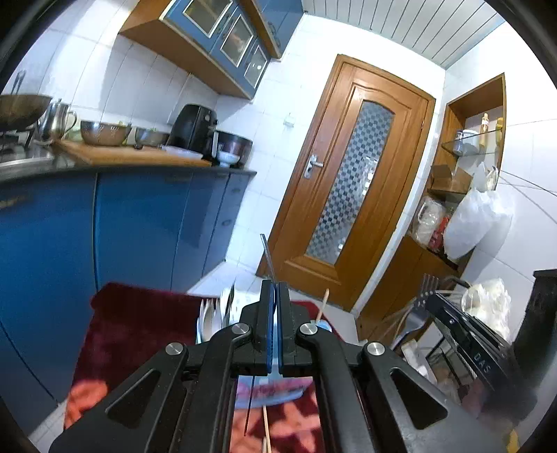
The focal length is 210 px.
Q1. Who is nearer to the camera, point x=421, y=230 or point x=97, y=267? Reply in plain English.
A1. Comparing point x=421, y=230 and point x=97, y=267, the smaller distance from the camera belongs to point x=97, y=267.

Q2. how far away is point x=384, y=288 from the camera in this shot
Reply in plain English.
A2. The distance between the lens and point x=384, y=288 is 1341 mm.

Q3. Out of point x=333, y=231 and point x=414, y=325, which one is the farther away? Reply in plain English.
A3. Of point x=333, y=231 and point x=414, y=325, the more remote from the camera is point x=333, y=231.

Q4. Tell me how far into the scene point x=164, y=364 sits, measured from the camera. Reply in plain English.
A4. The camera depth at point x=164, y=364 is 55 mm.

Q5. What depth would a depth sensor at the camera report for point x=414, y=141? Reply in plain English.
A5. Along the camera's viewing axis, point x=414, y=141 is 1289 mm out.

